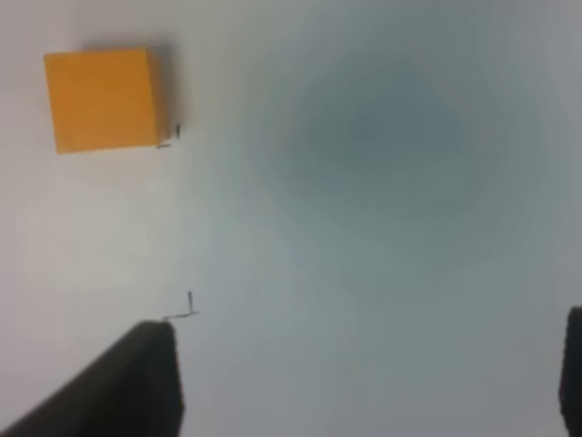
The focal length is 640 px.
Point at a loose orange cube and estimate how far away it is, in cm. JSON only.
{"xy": [102, 99], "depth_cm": 25.6}
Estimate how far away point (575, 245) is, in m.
0.33
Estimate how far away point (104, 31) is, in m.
0.30
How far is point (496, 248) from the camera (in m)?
0.33
